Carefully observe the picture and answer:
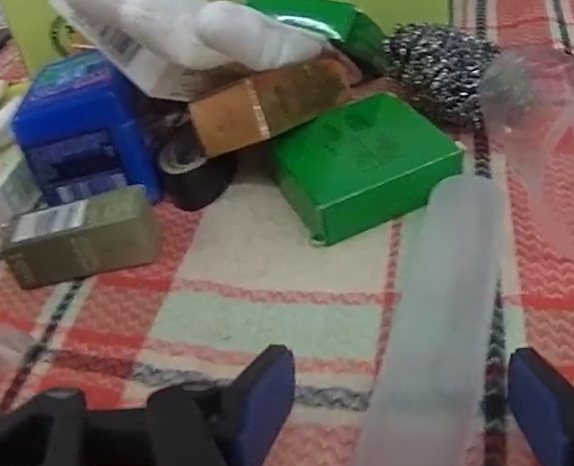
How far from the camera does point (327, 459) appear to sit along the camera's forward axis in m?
0.157

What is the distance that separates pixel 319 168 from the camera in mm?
230

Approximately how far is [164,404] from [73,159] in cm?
17.5

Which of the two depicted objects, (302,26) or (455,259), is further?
(302,26)

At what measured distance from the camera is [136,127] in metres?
0.240

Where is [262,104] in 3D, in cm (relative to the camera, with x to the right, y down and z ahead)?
(-1.0, -4.8, 22.9)

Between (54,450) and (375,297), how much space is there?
13.8cm

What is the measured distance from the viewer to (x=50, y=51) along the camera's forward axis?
0.366 metres

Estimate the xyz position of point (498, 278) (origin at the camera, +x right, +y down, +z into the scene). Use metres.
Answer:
(0.070, 0.015, 0.195)

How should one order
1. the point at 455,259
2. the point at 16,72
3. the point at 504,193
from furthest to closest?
the point at 16,72
the point at 504,193
the point at 455,259

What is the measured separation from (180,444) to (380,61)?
0.839 feet

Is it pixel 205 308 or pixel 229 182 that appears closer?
pixel 205 308

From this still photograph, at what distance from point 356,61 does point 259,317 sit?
0.155m

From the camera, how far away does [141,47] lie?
0.208 m

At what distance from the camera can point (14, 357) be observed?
20.6 centimetres

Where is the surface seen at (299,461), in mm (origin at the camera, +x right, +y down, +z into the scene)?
(2, 61, 158)

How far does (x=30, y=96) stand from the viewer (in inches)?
9.52

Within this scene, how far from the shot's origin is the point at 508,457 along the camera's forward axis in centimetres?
14.4

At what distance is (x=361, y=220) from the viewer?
0.731ft

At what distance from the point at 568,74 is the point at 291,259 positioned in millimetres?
115

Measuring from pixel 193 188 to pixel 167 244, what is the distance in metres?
0.026

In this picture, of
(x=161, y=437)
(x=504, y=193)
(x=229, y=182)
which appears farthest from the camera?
(x=229, y=182)
